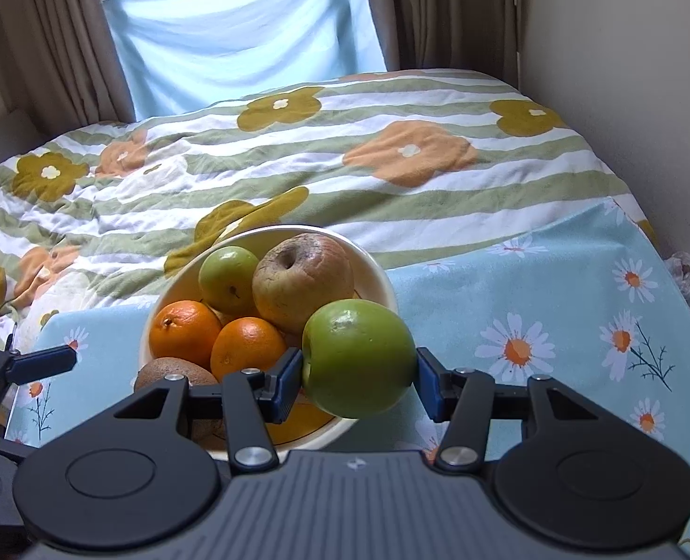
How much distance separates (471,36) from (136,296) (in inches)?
55.48

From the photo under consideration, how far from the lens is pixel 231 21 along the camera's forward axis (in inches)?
42.79

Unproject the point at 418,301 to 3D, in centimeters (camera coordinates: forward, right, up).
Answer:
(27.8, 5.9, -1.7)

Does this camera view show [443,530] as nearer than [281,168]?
Yes

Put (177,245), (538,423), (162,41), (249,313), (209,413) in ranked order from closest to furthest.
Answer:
(538,423) → (209,413) → (249,313) → (177,245) → (162,41)

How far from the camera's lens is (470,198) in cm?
61.2

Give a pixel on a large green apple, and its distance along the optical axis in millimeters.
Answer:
(356, 358), 120 millimeters

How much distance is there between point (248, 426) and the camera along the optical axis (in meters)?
0.070

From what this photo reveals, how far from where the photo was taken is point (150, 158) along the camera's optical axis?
36.54 inches

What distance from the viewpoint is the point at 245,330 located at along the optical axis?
0.215 m

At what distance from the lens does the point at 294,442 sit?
182mm

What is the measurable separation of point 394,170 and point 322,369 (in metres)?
0.622

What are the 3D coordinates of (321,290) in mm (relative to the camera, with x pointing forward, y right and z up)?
(222, -15, -7)

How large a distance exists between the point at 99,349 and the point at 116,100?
1474 millimetres

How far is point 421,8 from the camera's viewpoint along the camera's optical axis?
0.995 meters

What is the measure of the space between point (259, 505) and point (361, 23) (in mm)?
1563

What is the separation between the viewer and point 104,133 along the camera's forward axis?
1.102m

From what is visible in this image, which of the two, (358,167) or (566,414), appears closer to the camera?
(566,414)
